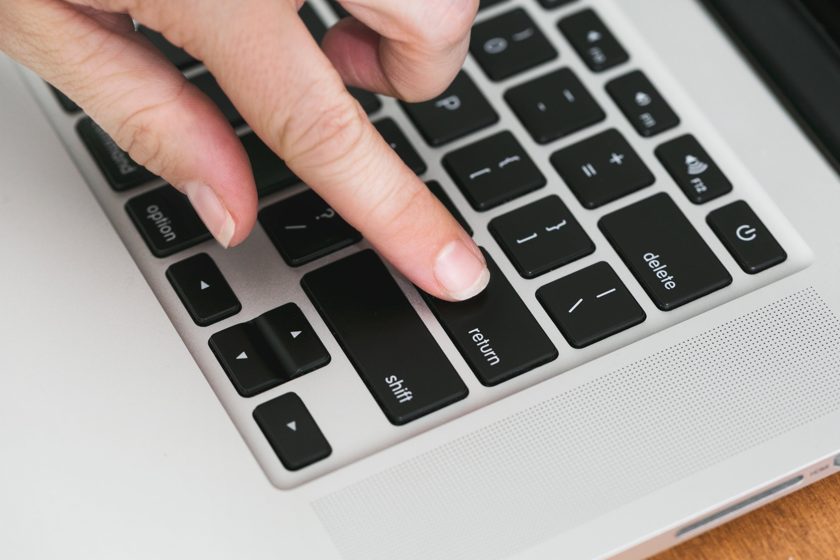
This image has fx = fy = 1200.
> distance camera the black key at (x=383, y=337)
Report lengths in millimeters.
256 millimeters.
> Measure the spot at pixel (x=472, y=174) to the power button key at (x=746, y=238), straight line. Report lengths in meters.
0.063 meters.
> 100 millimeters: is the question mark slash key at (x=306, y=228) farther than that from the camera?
Yep.
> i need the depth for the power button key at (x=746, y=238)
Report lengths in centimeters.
26.4 centimeters.
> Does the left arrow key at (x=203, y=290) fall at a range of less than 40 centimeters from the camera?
Yep.
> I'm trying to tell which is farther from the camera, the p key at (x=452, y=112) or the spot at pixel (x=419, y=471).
The p key at (x=452, y=112).
